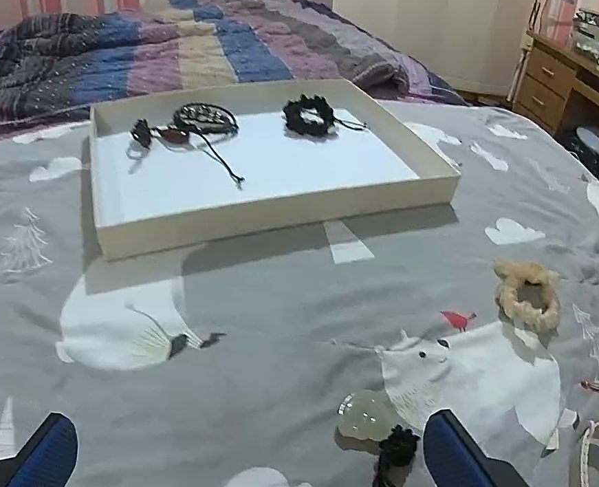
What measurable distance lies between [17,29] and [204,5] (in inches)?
41.07

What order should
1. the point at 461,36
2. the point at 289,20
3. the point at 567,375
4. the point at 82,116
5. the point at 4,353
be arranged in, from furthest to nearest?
the point at 461,36 → the point at 289,20 → the point at 82,116 → the point at 567,375 → the point at 4,353

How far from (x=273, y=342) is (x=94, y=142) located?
28.7cm

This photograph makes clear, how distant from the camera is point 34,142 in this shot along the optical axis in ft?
1.404

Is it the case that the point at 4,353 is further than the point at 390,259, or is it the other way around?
the point at 390,259

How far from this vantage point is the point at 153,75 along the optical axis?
1.178m

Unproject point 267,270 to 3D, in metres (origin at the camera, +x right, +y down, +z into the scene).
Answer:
(-0.023, 0.020, 0.313)

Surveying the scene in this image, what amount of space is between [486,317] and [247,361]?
188 mm

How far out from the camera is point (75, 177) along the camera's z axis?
1.242ft

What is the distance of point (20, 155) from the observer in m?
0.406

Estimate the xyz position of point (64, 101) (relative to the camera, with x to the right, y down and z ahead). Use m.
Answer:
(-0.656, -0.433, 1.045)

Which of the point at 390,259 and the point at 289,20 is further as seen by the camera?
the point at 289,20

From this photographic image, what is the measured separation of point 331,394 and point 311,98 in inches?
15.93

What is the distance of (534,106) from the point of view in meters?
2.208

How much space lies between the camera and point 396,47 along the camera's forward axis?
8.257 feet

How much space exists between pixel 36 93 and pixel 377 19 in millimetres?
2038

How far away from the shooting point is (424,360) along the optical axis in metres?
0.269

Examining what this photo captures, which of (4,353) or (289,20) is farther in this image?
(289,20)

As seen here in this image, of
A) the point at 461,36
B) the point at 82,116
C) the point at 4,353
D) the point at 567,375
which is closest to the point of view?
the point at 4,353

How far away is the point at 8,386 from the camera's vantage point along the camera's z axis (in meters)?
0.209

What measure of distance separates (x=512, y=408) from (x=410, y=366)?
8.1 centimetres

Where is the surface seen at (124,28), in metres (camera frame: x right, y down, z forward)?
(-0.681, -0.915, 1.495)

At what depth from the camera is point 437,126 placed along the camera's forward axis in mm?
552
